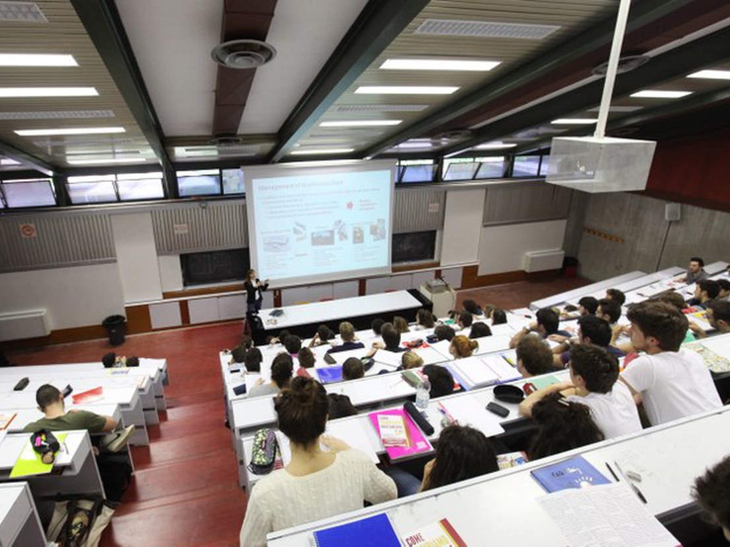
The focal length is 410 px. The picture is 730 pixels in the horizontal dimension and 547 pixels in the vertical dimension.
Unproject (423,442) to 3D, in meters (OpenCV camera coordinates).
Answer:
(0.37, 1.07, 2.64)

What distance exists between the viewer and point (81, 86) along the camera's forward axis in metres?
3.45

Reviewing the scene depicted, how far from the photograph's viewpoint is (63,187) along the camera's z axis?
290 inches

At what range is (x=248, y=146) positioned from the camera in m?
6.89

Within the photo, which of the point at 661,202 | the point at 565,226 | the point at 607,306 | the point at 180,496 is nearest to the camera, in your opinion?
the point at 180,496

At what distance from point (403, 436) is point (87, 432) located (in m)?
2.49

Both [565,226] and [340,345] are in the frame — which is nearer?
[340,345]

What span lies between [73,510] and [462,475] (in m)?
3.34

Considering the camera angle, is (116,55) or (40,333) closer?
(116,55)

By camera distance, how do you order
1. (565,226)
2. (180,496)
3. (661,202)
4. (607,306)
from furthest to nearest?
1. (565,226)
2. (661,202)
3. (607,306)
4. (180,496)

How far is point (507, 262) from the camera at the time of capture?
36.5 ft

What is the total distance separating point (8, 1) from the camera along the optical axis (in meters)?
2.20

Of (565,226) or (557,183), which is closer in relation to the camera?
(557,183)

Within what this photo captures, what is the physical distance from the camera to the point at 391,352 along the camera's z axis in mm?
4979

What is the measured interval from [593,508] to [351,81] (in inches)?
139

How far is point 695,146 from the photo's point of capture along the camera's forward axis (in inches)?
331

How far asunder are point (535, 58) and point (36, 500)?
6.17m

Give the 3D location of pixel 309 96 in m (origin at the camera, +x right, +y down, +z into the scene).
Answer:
(-0.63, -2.02, 4.71)

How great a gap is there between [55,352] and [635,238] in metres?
12.7

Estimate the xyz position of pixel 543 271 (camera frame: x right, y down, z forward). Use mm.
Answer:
(4898, -55, 11388)

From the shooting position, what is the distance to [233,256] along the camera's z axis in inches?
353

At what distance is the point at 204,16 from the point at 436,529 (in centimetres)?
328

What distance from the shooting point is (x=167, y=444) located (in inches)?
199
